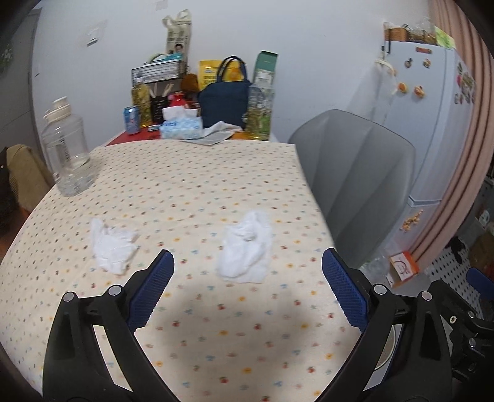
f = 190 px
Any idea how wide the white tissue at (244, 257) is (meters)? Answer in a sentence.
For the white tissue at (244, 257), the width is 0.066 m.
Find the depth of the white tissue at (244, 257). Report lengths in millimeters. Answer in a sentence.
Measured from the camera, the white tissue at (244, 257) is 230 mm away.
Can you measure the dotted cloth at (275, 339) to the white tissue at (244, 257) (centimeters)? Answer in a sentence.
The distance separating the dotted cloth at (275, 339) and the white tissue at (244, 257) is roughly 11.0 cm.
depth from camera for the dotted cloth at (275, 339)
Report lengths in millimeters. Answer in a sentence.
The z-distance from the camera to the dotted cloth at (275, 339) is 159 mm.
